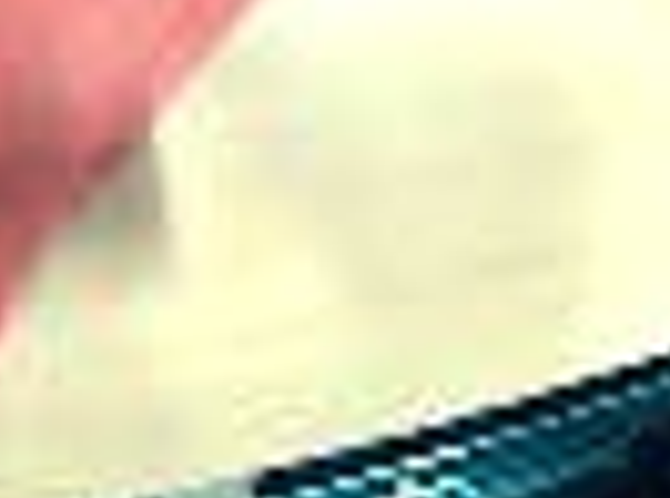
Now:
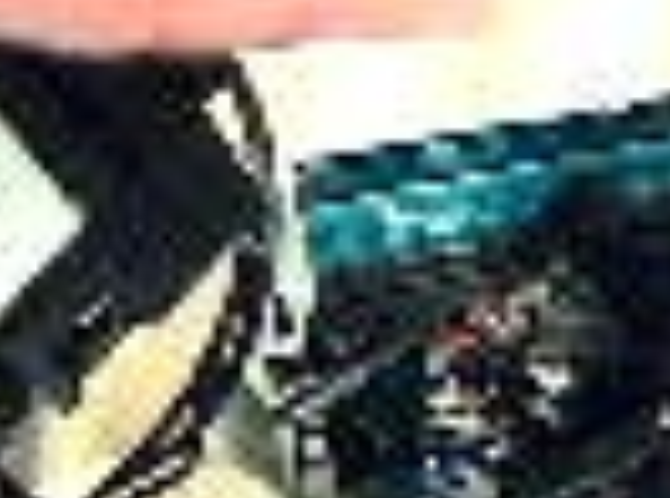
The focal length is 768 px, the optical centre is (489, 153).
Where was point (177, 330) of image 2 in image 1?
out of view
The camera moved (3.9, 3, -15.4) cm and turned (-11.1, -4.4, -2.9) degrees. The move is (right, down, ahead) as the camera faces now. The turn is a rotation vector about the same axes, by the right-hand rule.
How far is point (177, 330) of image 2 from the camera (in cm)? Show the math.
Match in image 1: out of view, so can't triangulate
Estimated depth ≈ 26.1 cm
